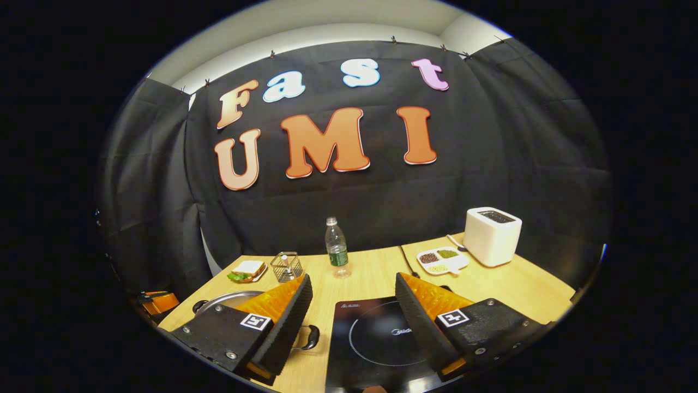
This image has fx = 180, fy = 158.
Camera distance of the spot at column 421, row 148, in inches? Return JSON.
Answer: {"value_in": 26.8}
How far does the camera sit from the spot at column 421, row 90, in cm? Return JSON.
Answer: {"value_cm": 62.7}
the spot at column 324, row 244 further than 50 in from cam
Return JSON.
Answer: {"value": false}
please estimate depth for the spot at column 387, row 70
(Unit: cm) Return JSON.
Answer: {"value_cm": 61.0}
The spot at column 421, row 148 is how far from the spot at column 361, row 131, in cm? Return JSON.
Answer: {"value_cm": 27.0}
